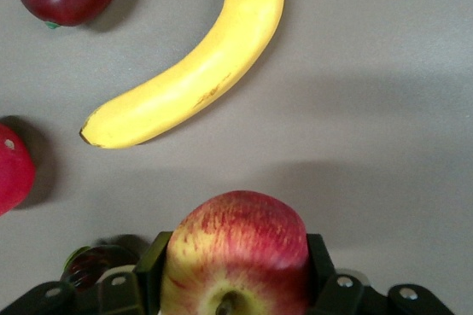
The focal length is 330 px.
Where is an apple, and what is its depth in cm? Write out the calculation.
Position in the image: (236, 277)
Edge pixels: (166, 262), (309, 262)
Size in pixels = 309 - 166 = 143 px
True size ~ 5.7 cm
Distance = focal length * true size / size in pixels = 330 * 5.7 / 143 = 13.2 cm
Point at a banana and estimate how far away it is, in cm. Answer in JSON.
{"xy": [161, 102], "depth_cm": 21.4}
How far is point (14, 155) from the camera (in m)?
0.229
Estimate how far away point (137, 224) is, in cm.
26.6
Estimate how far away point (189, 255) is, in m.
0.126
